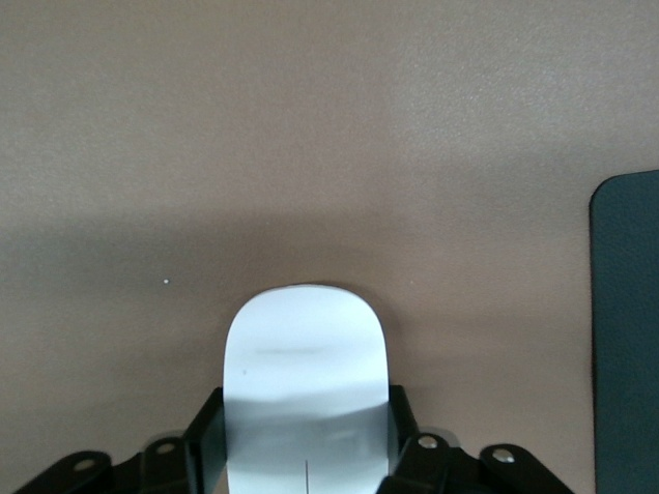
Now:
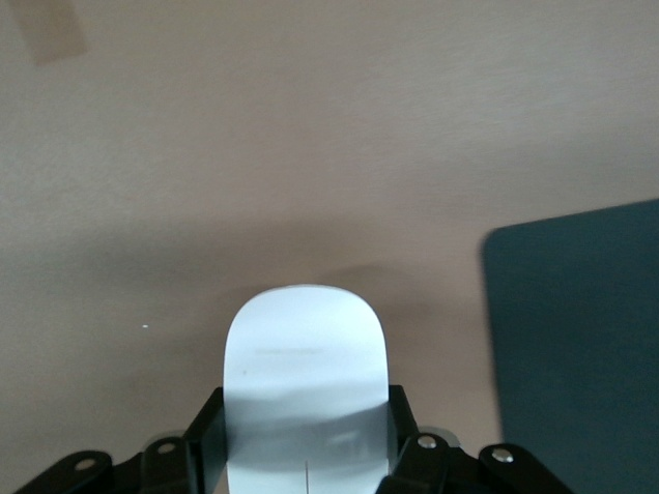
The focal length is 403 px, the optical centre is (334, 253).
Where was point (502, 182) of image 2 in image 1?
[624, 118]
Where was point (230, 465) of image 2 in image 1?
moved
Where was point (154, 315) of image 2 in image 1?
[177, 268]
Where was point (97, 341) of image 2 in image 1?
[104, 298]
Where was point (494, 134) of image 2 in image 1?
[622, 53]
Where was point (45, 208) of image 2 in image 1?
[43, 123]
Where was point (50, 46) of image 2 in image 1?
out of view
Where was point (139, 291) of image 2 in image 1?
[159, 236]
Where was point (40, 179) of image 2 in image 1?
[39, 84]
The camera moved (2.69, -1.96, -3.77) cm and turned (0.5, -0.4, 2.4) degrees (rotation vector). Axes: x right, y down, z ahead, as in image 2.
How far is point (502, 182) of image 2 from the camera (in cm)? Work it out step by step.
Same point in image 1: (624, 118)
Lens distortion: small
With the camera's turn undone = (624, 118) rotated by (-0.5, 0.4, -2.4) degrees = (622, 109)
Parallax in x = 622 - 502 = 120 px
Pixels from centre = 622 - 334 = 288 px
Depth = (focal length × move right - pixels from centre × move ahead) / parallax = (403 × 2.69 - 288 × (-3.77)) / 120 = (1084.07 - (-1085.76)) / 120 = 2169.83 / 120 = 18.1 cm
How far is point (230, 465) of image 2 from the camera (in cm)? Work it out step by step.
Same point in image 1: it moved, so can't triangulate
Depth ≈ 14.7 cm
